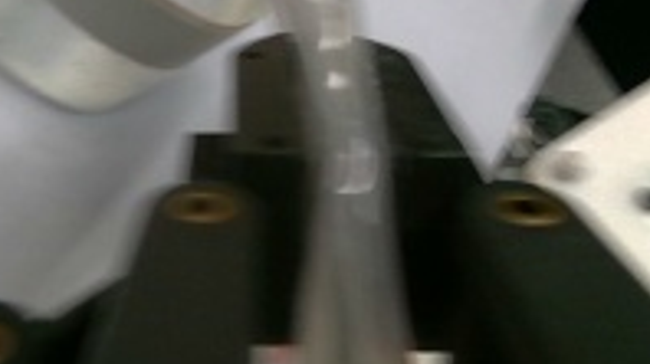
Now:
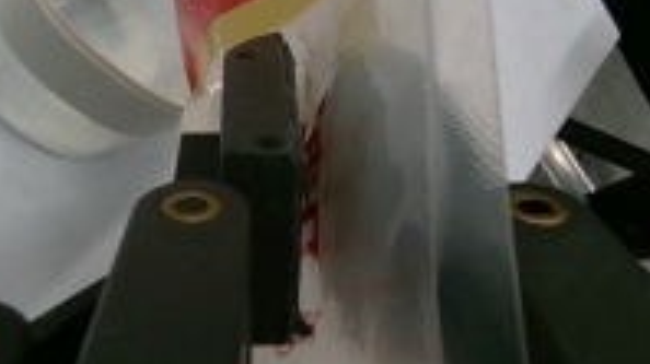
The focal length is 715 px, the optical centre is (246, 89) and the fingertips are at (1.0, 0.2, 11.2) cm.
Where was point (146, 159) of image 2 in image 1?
[177, 96]
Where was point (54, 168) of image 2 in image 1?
[73, 126]
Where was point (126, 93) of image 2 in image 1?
[161, 15]
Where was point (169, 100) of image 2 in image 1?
[208, 18]
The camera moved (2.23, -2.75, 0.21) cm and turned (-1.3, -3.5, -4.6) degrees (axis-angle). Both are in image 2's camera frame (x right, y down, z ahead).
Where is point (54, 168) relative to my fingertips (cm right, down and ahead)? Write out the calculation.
In image 1: (73, 126)
Lens distortion: small
Without the rotation = (73, 126) rotated by (1.3, 3.5, 4.6) degrees = (117, 97)
Disparity in y = 97 - 168 = -71 px
Pixels from centre = 97 - 89 = 8 px
Depth = (focal length × move down - pixels from centre × move ahead) / disparity = (715 × (-2.75) - 8 × 0.21) / (-71) = (-1966.25 - 1.68) / (-71) = -1967.93 / (-71) = 27.7 cm
Right of the camera = (x - centre x) × depth / focal length = (54 - 246) × 27.7 / 715 = -7.4 cm
Down from the camera = (y - centre y) × depth / focal length = (168 - 89) × 27.7 / 715 = 3.1 cm
Offset = (right, down, depth) - fingertips = (-7.4, 3.1, 27.7) - (1.0, 0.2, 11.2) = (-8.4, 2.9, 16.5) cm
If I closed now, would that point be between the fingertips? no
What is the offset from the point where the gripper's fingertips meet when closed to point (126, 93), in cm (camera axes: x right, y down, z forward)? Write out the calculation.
In image 1: (161, 15)
Lens distortion: small
Without the rotation = (161, 15) rotated by (1.3, 3.5, 4.6) degrees = (212, -6)
Disparity in y = -6 - 93 = -99 px
Pixels from centre = -6 - 89 = -95 px
Depth = (focal length × move down - pixels from centre × move ahead) / disparity = (715 × (-2.75) - (-95) × 0.21) / (-99) = (-1966.25 - (-19.95)) / (-99) = -1946.3 / (-99) = 19.7 cm
Right of the camera = (x - centre x) × depth / focal length = (126 - 246) × 19.7 / 715 = -3.3 cm
Down from the camera = (y - centre y) × depth / focal length = (93 - 89) × 19.7 / 715 = 0.1 cm
Offset = (right, down, depth) - fingertips = (-3.3, 0.1, 19.7) - (1.0, 0.2, 11.2) = (-4.3, -0.1, 8.5) cm
If I closed now, would that point be between the fingertips? no
